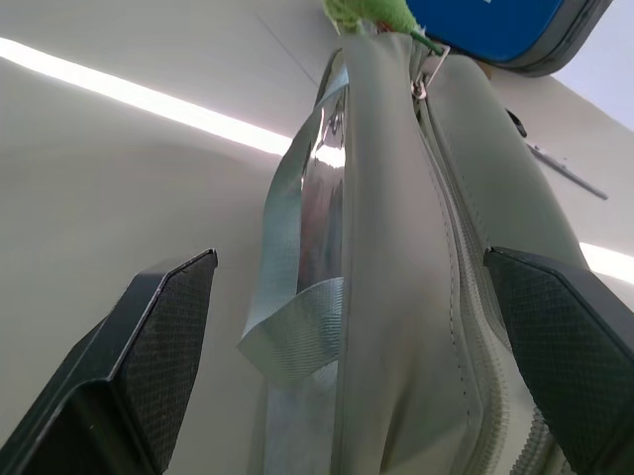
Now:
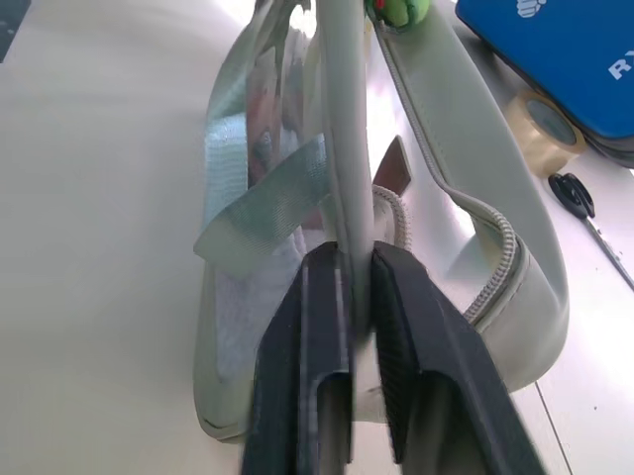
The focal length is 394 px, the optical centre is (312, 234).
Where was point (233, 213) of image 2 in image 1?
moved
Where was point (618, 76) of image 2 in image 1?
[490, 1]
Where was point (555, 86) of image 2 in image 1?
[439, 31]
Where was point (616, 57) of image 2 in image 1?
out of view
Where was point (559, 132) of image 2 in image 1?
hidden
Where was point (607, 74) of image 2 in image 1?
[479, 3]
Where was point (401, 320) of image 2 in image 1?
on the gripper
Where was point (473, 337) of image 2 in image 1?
on the gripper
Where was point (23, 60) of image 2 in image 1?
out of view
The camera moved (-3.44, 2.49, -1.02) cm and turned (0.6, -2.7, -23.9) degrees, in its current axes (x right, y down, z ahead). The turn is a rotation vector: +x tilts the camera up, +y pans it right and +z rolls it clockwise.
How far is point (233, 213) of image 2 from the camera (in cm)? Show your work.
In image 1: it moved, so can't triangulate
Depth: about 11.8 cm
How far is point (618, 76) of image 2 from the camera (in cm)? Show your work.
In image 1: (490, 1)
Lens distortion: small
Without the rotation = (490, 1) rotated by (-0.6, 2.7, 23.9) degrees = (592, 98)
Parallax in x = 592 - 618 = -26 px
Pixels from centre = 592 - 312 = 280 px
Depth = (focal length * move right - pixels from centre * move ahead) / parallax = (394 * (-3.44) - 280 * (-1.02)) / (-26) = (-1355.36 - (-285.6)) / (-26) = -1069.76 / (-26) = 41.1 cm
